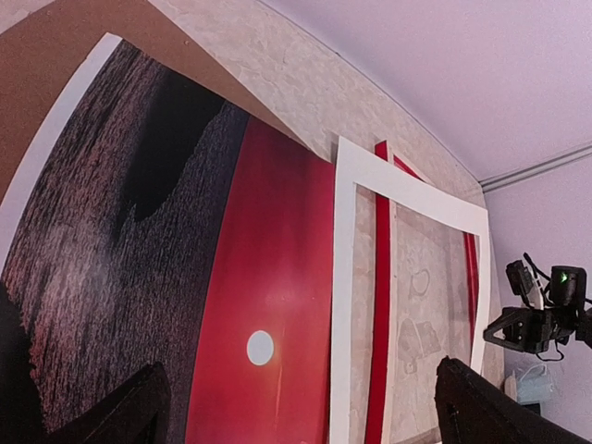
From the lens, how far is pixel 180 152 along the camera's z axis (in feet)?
0.763

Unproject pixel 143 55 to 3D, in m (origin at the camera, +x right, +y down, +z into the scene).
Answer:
(-0.127, -0.140, 0.227)

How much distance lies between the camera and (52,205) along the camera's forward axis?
0.160m

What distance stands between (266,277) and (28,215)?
17.9 cm

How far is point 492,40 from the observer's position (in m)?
0.415

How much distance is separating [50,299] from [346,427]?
10.65 inches

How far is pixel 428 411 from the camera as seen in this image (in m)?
0.370

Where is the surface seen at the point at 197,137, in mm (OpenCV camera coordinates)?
(-79, -68, 246)

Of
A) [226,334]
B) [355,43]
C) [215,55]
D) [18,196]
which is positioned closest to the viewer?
[18,196]

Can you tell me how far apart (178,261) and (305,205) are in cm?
13.7

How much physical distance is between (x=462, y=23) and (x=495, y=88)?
0.183m

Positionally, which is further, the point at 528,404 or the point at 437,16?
the point at 528,404

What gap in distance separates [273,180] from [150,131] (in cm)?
11.5

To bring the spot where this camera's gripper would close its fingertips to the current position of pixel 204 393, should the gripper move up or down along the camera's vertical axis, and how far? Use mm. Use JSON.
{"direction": "down", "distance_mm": 63}

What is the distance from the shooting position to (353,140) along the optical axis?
0.409 m

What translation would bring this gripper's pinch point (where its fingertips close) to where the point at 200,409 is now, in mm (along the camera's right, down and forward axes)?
(-65, 73, 92)

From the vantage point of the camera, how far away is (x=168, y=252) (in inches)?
8.13

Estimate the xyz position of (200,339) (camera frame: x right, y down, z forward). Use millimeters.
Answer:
(-65, 78, 203)

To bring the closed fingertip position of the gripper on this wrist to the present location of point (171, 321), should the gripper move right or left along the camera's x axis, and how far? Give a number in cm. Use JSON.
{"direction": "left", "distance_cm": 8.2}

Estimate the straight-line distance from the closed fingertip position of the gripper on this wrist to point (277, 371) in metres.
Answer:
0.155

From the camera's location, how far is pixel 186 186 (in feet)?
0.752

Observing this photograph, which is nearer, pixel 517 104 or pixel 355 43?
pixel 355 43

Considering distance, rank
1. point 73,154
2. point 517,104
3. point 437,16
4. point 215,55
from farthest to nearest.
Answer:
point 517,104 → point 437,16 → point 215,55 → point 73,154

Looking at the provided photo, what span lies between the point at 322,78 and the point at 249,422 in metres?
0.394

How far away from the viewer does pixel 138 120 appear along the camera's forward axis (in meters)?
0.214

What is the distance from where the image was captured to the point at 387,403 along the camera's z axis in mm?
294

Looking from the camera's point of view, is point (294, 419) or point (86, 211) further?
point (294, 419)
